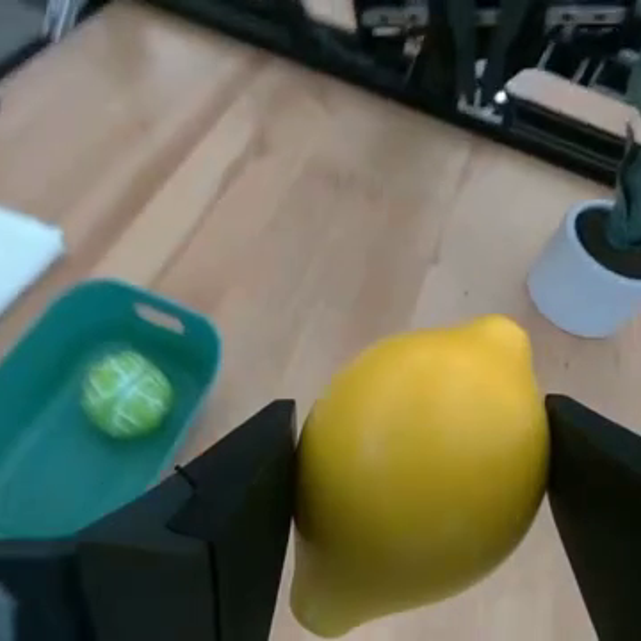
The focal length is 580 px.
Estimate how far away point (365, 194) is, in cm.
54.9
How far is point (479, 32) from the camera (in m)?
0.390
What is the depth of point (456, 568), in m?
0.102
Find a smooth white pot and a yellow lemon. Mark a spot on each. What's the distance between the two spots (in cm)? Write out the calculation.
Smooth white pot: pixel (586, 296), depth ≈ 46.5 cm
Yellow lemon: pixel (424, 437), depth ≈ 9.9 cm
Gap across the image ≈ 17.6 cm
Depth gap = 46.5 - 9.9 = 36.6 cm
Total distance = √(gap across the image² + depth gap²) = √(17.6² + 36.6²) = 40.6 cm
